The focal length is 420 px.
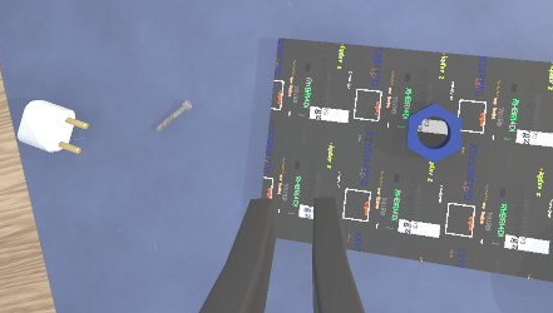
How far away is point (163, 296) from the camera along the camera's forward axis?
0.345m

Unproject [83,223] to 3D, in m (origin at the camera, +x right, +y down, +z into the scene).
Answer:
(-0.144, 0.048, 0.357)

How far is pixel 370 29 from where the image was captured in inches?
10.93

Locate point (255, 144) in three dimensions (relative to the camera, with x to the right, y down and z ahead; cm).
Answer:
(-1.4, -1.0, 31.1)

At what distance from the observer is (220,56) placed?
31.1 centimetres

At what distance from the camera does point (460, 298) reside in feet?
0.930

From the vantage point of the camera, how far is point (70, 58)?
34.4 centimetres

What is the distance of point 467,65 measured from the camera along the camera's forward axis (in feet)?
0.833

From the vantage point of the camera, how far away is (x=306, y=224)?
0.297m

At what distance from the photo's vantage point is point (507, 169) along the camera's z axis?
255mm
